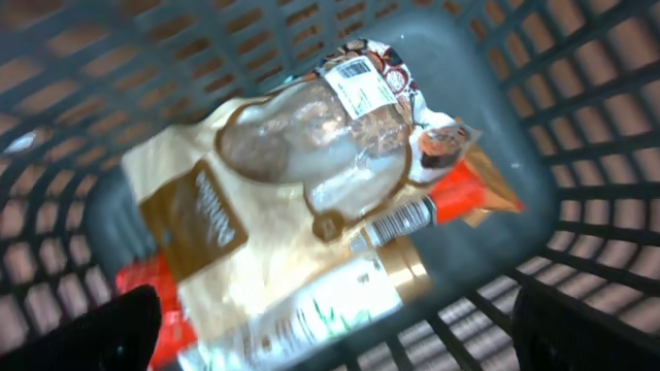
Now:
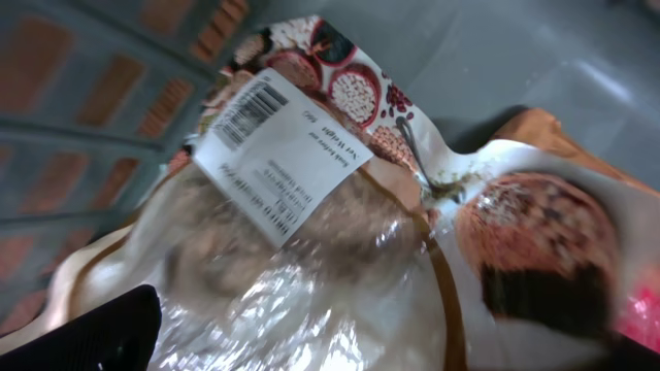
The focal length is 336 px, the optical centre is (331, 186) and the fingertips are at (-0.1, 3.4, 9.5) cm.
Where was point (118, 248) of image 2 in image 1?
[261, 104]
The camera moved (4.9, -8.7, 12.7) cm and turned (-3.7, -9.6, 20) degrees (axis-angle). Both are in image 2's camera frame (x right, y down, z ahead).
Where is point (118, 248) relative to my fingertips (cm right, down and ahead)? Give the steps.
Match in image 1: (261, 104)
Lens distortion: small
Corrected for the turn = (261, 104) rotated by (3.7, 9.6, -20) degrees = (289, 103)
Disparity in x = 289 - 118 = 171 px
Pixels from centre = 289 - 331 = -42 px
Depth = (focal length × move right - pixels from centre × move ahead) / disparity = (336 × 4.9 - (-42) × 12.7) / 171 = (1646.4 - (-533.4)) / 171 = 2179.8 / 171 = 12.7 cm
Right of the camera ≈ -8.2 cm
Down from the camera ≈ 2.4 cm
From the fingertips = (right, down, depth) - fingertips = (-8.2, 2.4, 12.7) - (-0.1, 3.4, 9.5) = (-8.1, -1.0, 3.2) cm
Is that point where the fingertips would close? no
